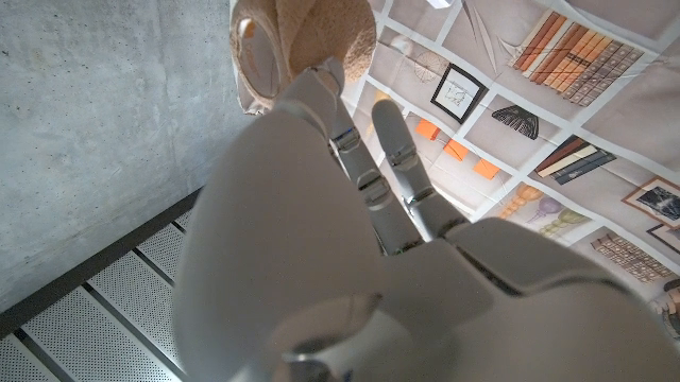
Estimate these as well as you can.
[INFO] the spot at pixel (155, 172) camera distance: 1.106 m.
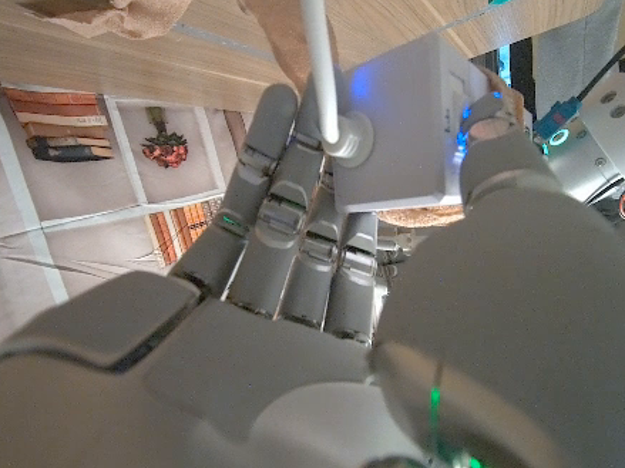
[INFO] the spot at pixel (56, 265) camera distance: 0.537 m.
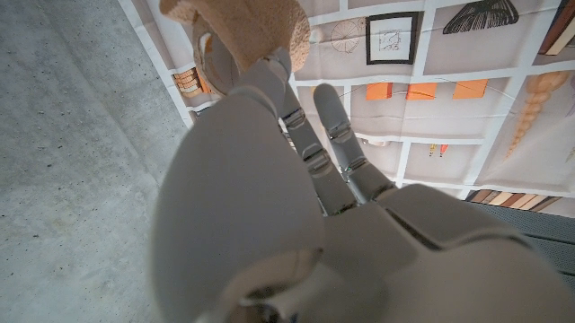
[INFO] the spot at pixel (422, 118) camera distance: 0.534 m.
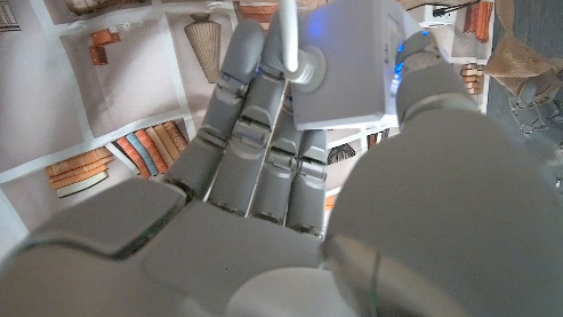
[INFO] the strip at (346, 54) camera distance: 0.109 m.
